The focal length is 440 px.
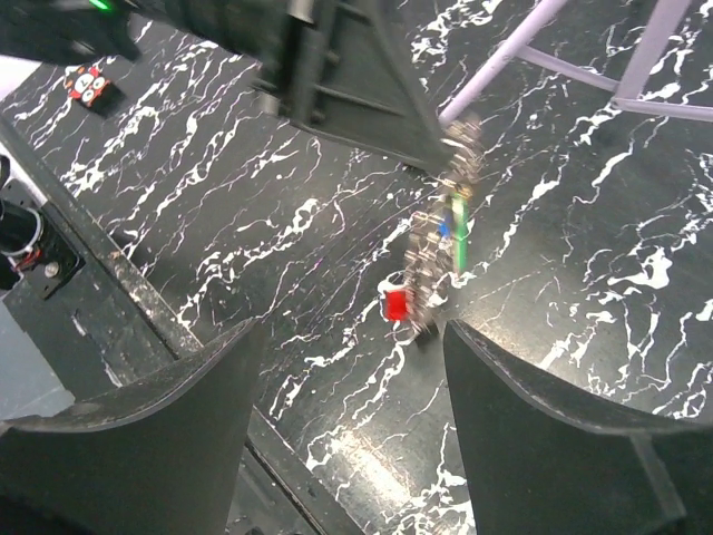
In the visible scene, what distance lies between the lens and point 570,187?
1.414 feet

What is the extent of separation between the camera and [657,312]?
381 mm

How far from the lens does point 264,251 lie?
489 mm

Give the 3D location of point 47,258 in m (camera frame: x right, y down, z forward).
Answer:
(-0.396, -0.018, 0.552)

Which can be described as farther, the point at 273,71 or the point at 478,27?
the point at 478,27

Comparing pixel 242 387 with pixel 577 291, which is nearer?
pixel 242 387

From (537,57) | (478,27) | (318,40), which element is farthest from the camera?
(478,27)

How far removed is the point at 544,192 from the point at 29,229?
61.2cm

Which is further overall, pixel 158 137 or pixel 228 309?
pixel 158 137

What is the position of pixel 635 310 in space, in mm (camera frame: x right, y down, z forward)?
(248, 34, 385)

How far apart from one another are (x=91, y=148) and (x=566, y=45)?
24.26 inches

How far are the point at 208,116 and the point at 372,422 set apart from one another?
432 millimetres

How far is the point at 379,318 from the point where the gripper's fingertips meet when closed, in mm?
290

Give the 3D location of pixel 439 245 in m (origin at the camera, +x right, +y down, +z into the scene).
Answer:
(0.050, -0.016, 0.267)

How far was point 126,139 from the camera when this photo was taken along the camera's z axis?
589 mm

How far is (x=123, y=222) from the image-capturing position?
54.8cm

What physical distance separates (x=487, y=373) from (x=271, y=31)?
0.189 meters

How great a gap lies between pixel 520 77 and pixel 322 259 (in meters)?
0.297

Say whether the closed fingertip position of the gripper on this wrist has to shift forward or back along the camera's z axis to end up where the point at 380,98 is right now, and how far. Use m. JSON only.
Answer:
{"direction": "forward", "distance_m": 0.075}

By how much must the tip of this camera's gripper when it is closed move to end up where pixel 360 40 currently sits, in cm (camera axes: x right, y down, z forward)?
(0.3, -13.4, 6.6)

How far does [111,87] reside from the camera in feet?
2.005

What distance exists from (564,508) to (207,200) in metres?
0.524

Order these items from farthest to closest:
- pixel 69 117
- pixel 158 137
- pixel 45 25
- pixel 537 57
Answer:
pixel 69 117
pixel 158 137
pixel 537 57
pixel 45 25

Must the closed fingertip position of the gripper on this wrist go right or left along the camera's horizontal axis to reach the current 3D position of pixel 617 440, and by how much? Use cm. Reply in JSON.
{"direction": "right", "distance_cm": 3.2}

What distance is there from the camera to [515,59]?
487mm

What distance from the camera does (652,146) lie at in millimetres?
424

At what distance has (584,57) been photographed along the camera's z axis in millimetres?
469
